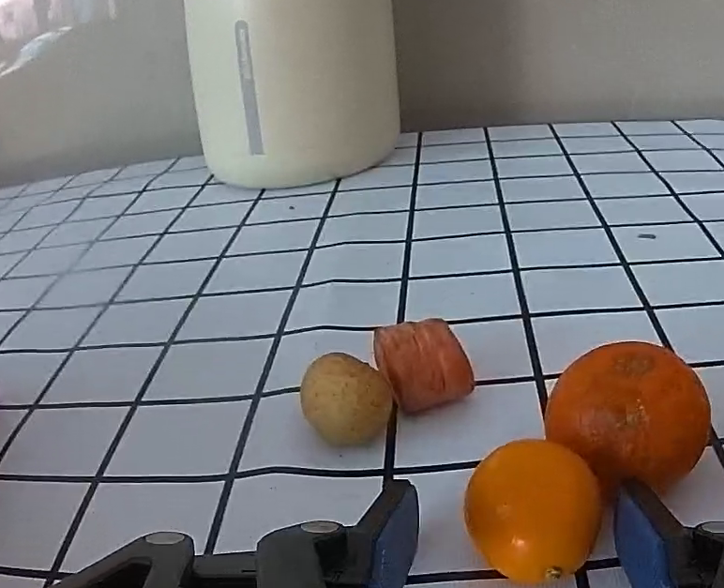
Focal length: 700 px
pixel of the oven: not in the image
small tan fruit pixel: (346, 399)
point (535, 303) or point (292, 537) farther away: point (535, 303)
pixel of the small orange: (534, 508)
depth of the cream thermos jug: 38.4 cm
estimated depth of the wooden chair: not visible
